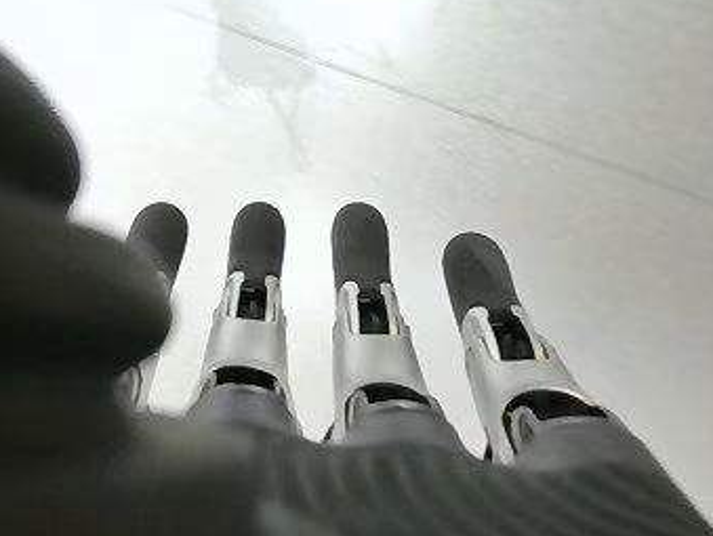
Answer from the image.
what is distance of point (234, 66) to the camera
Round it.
Close to 22 inches.
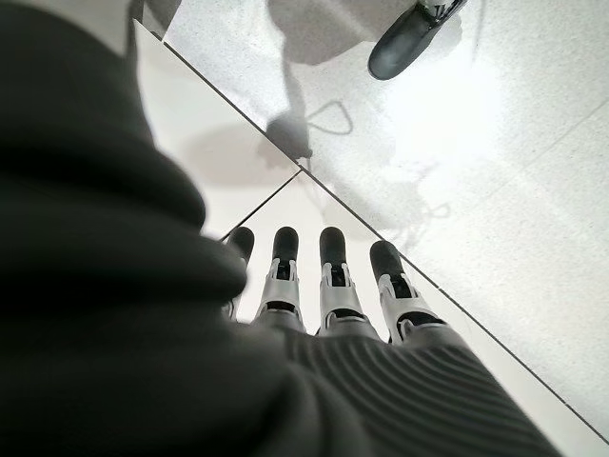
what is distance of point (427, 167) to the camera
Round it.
Close to 20 inches.
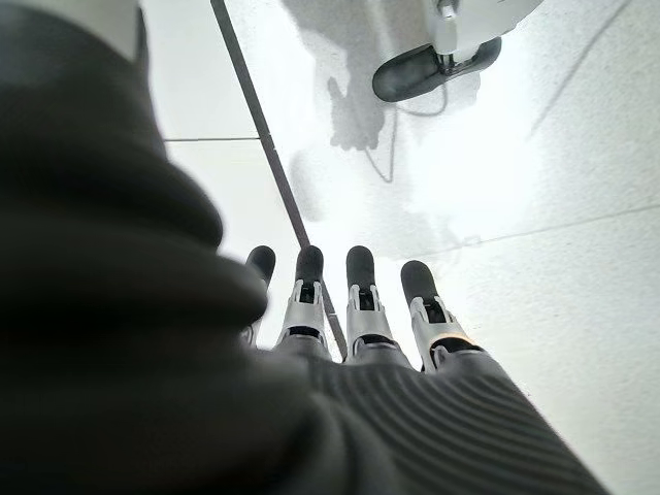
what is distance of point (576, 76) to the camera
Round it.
Close to 16 inches.
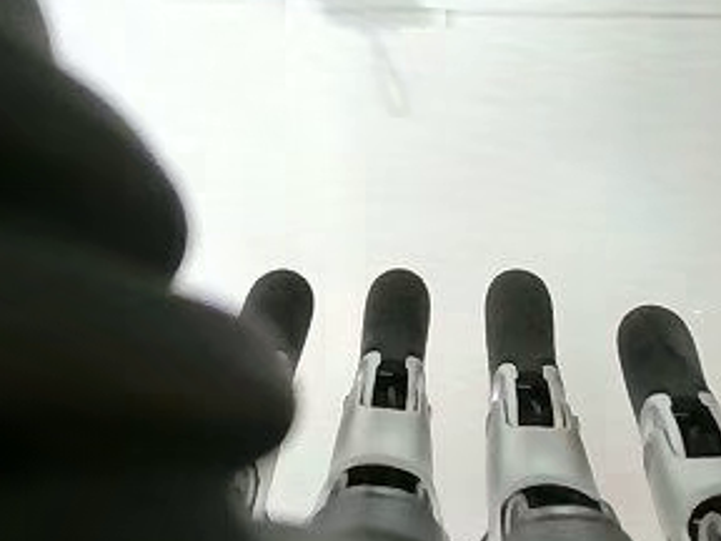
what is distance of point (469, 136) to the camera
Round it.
Close to 24 inches.
